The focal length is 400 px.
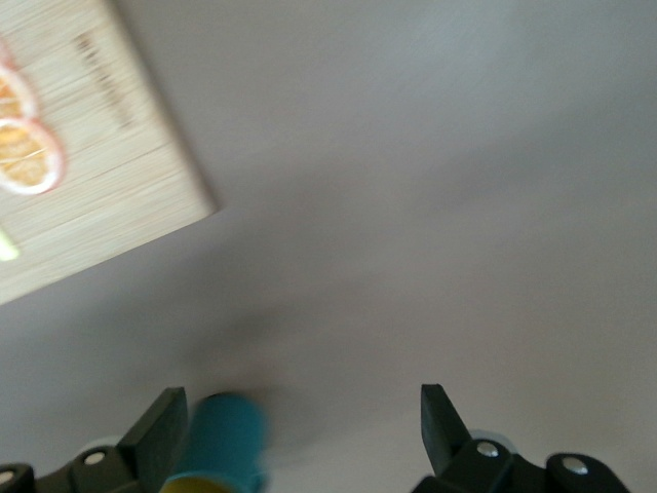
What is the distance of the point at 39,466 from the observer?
0.416 m

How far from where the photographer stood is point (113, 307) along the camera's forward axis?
0.365 metres

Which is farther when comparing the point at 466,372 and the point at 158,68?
the point at 466,372

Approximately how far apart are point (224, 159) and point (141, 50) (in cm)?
10.1

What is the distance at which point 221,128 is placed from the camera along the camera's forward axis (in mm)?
320

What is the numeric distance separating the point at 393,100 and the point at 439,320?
0.199 meters

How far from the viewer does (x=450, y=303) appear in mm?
362

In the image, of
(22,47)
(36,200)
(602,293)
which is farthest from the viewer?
(602,293)

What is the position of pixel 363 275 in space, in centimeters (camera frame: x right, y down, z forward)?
(2.9, 2.5, 35.6)

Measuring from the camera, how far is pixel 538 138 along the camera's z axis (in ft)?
1.049

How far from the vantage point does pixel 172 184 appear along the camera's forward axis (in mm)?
319

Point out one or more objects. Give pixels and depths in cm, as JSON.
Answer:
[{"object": "cup", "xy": [221, 444], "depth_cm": 32.2}]

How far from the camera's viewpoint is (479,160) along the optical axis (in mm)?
325

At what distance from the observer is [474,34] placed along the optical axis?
0.298 meters

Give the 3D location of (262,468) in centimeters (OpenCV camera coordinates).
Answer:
(-7.3, 23.4, 41.9)

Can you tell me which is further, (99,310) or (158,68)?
(99,310)

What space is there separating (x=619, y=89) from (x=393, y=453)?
1.269 feet

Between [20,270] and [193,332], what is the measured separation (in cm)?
15.5
